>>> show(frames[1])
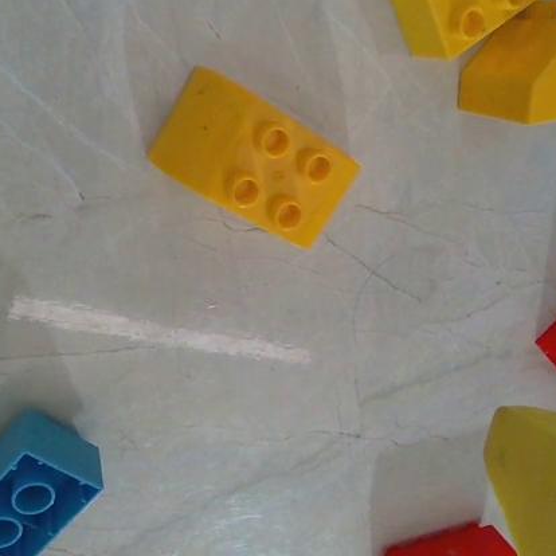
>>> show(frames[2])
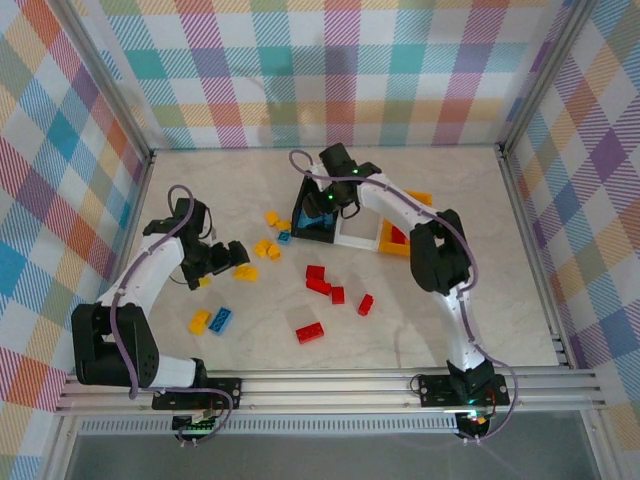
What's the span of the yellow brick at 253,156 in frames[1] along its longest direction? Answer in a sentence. Physically, the yellow brick at 253,156 in frames[1] is about 2.4 in in length.
